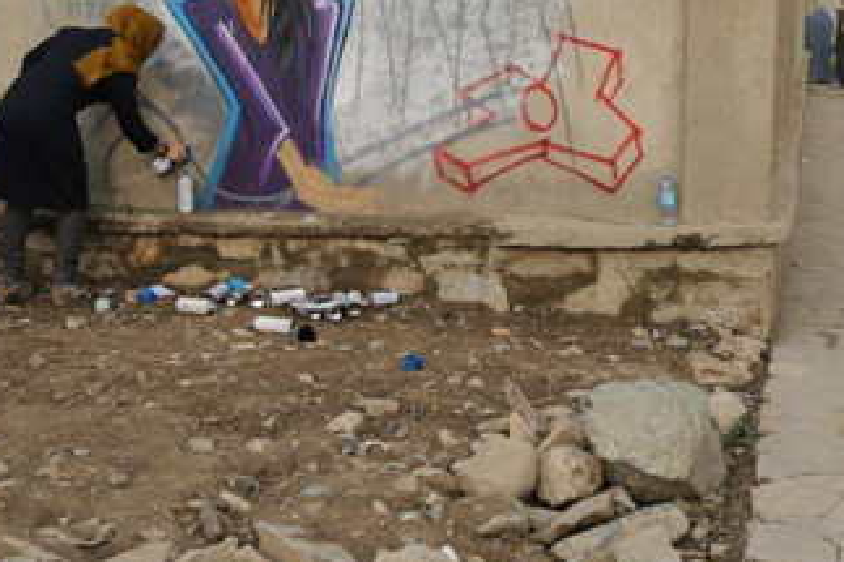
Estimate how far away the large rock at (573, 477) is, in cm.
439.8
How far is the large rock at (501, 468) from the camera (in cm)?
439.1
